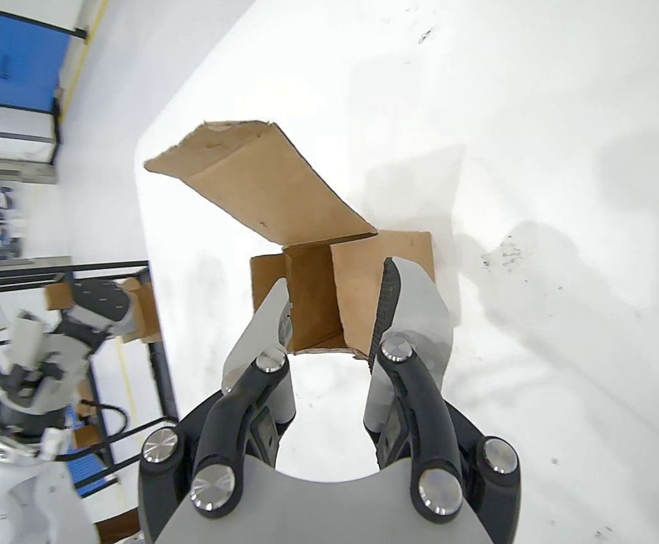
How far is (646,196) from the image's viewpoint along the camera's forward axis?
0.145 m

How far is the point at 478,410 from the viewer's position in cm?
21.7

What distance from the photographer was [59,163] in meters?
3.877

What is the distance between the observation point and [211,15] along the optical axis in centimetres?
149.2

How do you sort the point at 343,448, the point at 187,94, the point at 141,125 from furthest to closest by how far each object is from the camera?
the point at 141,125, the point at 187,94, the point at 343,448

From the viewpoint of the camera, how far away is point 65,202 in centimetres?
388.7

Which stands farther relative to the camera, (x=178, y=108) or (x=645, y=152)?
(x=178, y=108)

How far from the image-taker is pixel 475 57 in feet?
0.636

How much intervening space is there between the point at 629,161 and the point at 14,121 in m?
5.162

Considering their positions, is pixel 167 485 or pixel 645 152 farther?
pixel 645 152

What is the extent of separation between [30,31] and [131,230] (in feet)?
7.212

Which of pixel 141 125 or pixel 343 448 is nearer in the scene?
pixel 343 448

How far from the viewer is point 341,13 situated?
25.7cm

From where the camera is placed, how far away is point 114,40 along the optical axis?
2354 millimetres

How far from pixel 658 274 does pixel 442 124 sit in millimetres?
160

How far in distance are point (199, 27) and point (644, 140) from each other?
2.050 metres

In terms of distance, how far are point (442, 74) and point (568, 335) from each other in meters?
0.195

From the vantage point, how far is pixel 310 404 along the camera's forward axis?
13.25 inches

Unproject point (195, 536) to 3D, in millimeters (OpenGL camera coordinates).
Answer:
(-24, -46, -50)

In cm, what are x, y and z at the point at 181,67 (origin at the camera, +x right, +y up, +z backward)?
(-84.9, 115.3, -171.4)

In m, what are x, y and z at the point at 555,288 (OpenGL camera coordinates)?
(0.139, -0.011, -0.179)

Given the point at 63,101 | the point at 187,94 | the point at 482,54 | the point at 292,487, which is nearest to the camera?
the point at 292,487

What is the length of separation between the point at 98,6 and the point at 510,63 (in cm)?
388.0
